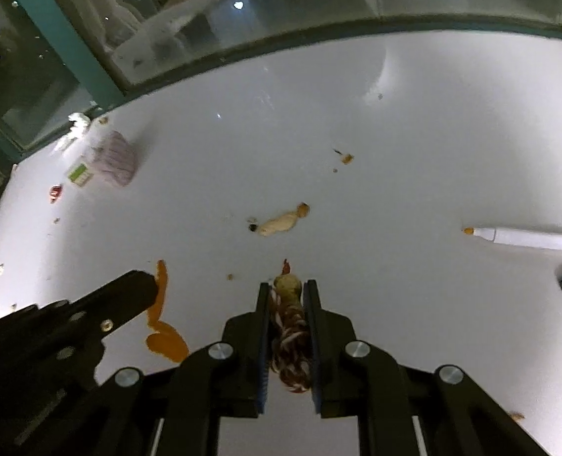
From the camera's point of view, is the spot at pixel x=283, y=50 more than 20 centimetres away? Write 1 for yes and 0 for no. 1
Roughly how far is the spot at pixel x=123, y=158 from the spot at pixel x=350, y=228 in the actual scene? 27.7 centimetres
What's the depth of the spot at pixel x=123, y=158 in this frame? 32.5 centimetres
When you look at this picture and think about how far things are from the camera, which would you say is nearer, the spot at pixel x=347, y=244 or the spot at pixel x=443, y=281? the spot at pixel x=443, y=281
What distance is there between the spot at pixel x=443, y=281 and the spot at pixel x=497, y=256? 4.6 centimetres
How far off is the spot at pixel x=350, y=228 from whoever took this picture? 21.8 centimetres
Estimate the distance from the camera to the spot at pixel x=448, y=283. 17.4 centimetres
